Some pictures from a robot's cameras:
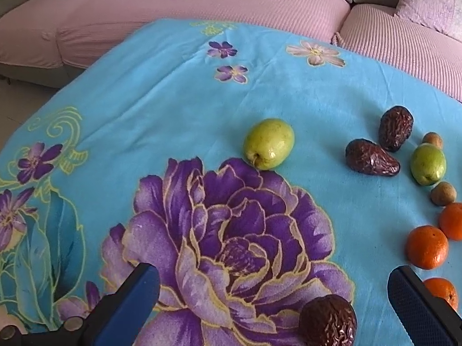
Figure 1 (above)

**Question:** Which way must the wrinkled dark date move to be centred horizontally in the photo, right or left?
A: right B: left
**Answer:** B: left

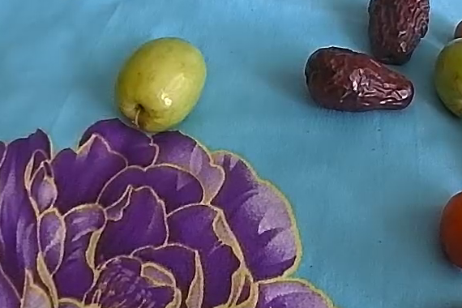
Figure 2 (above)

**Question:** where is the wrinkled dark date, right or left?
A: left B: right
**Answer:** B: right

